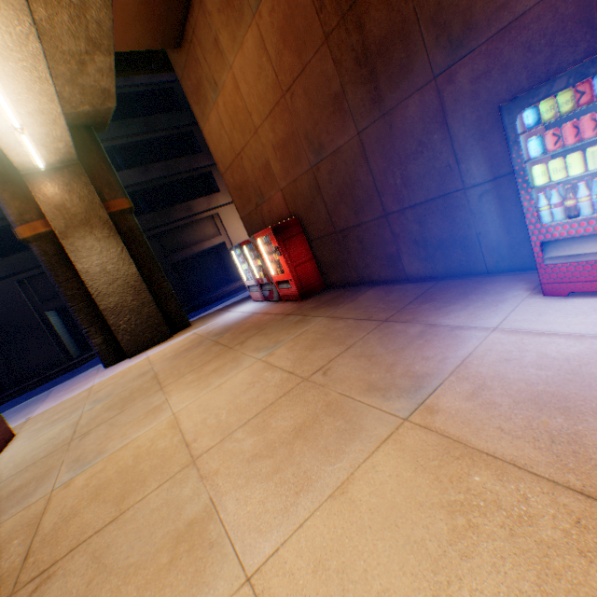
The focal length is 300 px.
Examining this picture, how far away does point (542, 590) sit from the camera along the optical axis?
3.99ft

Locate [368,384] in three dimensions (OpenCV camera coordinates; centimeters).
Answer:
(72, 88, 305)

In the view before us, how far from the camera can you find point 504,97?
3.46m

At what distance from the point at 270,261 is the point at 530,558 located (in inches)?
304

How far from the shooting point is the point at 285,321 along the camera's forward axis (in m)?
6.55

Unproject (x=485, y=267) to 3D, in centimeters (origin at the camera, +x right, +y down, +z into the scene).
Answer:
(281, -47, 449)

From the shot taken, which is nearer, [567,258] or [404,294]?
[567,258]

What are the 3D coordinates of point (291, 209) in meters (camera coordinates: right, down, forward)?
(-0.18, -2.33, 7.80)

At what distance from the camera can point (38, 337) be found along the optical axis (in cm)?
1733

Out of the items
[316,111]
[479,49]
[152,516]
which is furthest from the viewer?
[316,111]

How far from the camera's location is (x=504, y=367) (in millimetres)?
2508

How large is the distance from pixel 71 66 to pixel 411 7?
710cm

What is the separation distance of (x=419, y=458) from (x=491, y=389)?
85 cm

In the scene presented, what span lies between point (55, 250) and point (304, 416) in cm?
1012

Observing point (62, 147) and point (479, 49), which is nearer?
point (479, 49)

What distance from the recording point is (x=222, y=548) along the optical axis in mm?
1970

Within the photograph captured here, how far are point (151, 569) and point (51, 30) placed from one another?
8.51 m

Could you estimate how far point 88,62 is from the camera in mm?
6590

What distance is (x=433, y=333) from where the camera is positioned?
3500 millimetres

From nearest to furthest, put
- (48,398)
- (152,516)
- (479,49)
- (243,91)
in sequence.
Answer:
(152,516) → (479,49) → (243,91) → (48,398)

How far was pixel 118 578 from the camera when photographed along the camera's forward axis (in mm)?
2076

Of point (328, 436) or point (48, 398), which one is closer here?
point (328, 436)

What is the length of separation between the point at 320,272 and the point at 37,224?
858cm
